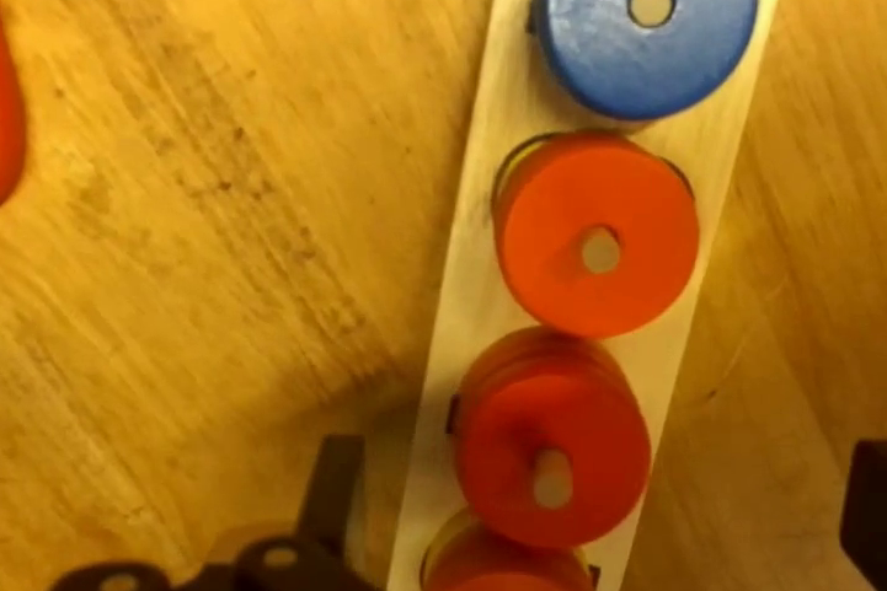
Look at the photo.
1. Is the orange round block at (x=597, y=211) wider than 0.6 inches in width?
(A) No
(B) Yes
B
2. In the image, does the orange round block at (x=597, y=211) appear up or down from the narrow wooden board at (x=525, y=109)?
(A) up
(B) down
B
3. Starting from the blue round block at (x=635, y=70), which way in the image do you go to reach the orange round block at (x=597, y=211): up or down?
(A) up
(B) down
B
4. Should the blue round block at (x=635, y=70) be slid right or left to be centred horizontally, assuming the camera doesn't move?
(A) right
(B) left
B
